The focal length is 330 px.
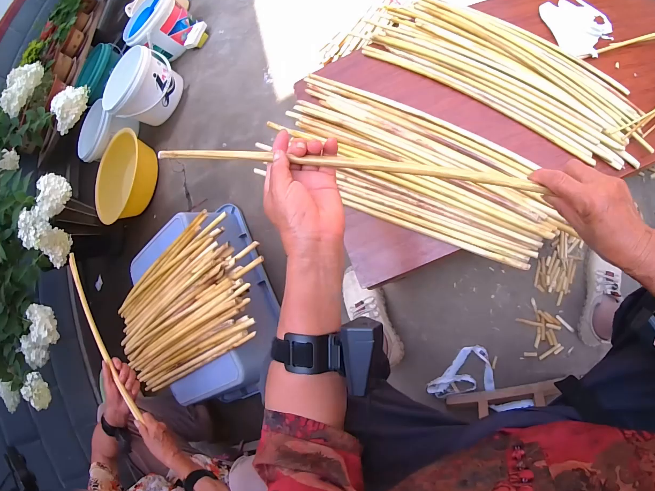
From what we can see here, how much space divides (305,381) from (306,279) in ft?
0.304

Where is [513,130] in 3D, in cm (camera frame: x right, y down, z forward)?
(30.1, -19.6, 46.0)

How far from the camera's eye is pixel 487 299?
25.24 inches

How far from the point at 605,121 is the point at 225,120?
3.416 feet

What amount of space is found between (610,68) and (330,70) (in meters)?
0.561

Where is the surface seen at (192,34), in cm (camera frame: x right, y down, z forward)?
(-58.3, -80.0, 102.9)

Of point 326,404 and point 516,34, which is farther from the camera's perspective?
point 516,34

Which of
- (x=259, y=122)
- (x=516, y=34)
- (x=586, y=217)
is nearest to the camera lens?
(x=586, y=217)

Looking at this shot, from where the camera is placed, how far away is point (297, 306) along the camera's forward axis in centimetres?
29.2

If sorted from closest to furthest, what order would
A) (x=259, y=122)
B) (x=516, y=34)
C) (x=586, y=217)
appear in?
(x=586, y=217), (x=516, y=34), (x=259, y=122)

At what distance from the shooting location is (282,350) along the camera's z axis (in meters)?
0.291

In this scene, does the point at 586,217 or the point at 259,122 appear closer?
the point at 586,217

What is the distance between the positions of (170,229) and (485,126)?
742 mm

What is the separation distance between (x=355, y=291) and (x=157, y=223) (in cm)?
84.8

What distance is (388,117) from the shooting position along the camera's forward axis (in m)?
0.538

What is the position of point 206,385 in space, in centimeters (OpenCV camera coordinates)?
(-31.1, 33.3, 71.6)

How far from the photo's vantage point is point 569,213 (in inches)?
9.79

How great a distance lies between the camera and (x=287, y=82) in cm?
88.8

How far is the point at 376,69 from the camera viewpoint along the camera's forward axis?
0.561 meters

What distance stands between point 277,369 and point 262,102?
85.5 centimetres

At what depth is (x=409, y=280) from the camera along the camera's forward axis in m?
0.712

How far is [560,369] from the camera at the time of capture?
1.804 ft

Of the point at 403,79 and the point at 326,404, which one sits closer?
the point at 326,404
